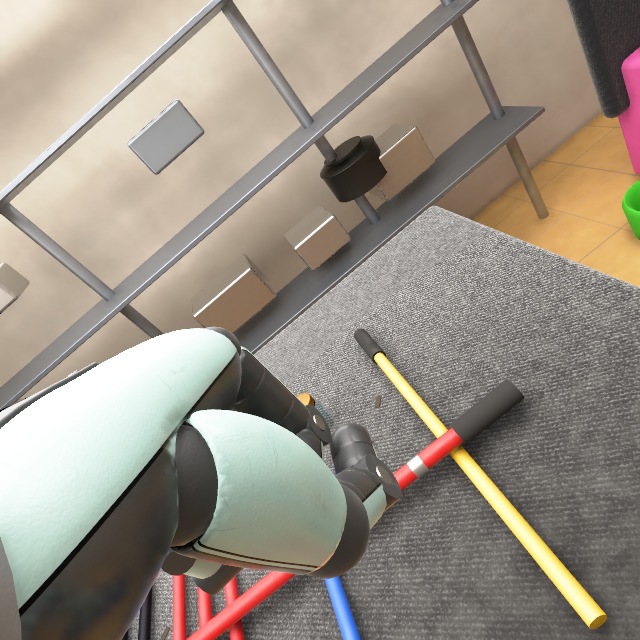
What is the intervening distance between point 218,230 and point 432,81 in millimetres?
1283

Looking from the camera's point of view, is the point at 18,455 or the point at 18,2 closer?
the point at 18,455

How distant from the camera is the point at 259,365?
0.147 meters

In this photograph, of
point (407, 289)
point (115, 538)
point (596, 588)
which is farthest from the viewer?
point (407, 289)

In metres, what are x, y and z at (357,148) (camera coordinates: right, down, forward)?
(0.148, -0.675, 1.803)

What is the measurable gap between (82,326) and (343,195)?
116.8cm

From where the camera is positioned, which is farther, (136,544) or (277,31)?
(277,31)

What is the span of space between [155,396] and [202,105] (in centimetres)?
221.2

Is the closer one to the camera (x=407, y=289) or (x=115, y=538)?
(x=115, y=538)

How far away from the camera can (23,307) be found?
7.090 ft

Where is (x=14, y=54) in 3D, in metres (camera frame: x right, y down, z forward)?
(-1.179, -1.025, 1.769)

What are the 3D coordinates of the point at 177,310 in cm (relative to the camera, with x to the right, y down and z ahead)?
(-73.9, -4.9, 237.6)

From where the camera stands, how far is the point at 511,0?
2197 millimetres

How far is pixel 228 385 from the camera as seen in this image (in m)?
0.114

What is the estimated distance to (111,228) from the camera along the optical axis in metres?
2.124

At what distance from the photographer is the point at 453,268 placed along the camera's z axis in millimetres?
1219

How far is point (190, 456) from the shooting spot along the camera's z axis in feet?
0.275

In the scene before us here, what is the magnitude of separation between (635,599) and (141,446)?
0.714 meters

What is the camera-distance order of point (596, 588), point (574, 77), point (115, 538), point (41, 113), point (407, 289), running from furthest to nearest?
point (574, 77) → point (41, 113) → point (407, 289) → point (596, 588) → point (115, 538)

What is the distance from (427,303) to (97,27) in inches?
67.59

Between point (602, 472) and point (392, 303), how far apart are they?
69.6 centimetres

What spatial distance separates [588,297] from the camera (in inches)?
35.33

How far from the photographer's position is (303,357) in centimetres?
136.7
